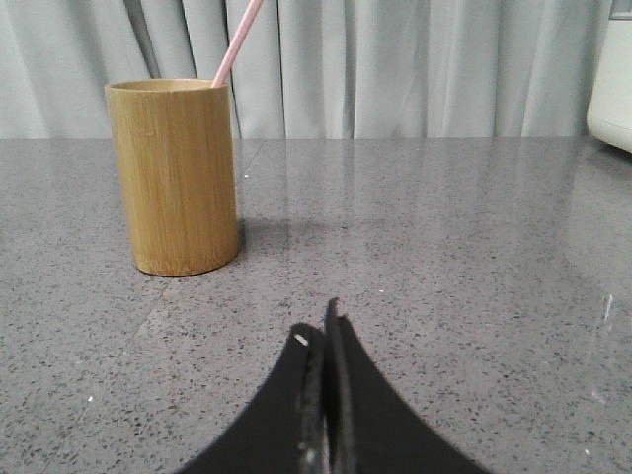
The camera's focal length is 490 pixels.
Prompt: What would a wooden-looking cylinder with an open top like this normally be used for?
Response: Holding utensils or drinks

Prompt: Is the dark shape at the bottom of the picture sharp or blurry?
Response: The dark shape at the bottom looks blurry.

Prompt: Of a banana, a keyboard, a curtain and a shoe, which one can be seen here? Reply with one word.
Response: Curtain

Prompt: From the camera's point of view, is the holder at pixel (176, 176) more than 20 cm away?
Response: yes

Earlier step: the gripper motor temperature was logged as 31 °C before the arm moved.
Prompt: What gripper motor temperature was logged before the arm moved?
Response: The gripper motor temperature was logged as 31 °C.

Prompt: If you stretched a string from the holder at pixel (176, 176) straight to pixel (123, 434), how long would it be (cm)? Answer in a sentence.
Response: As the crow flies, the holder at pixel (176, 176) to pixel (123, 434) is 16.3 cm.

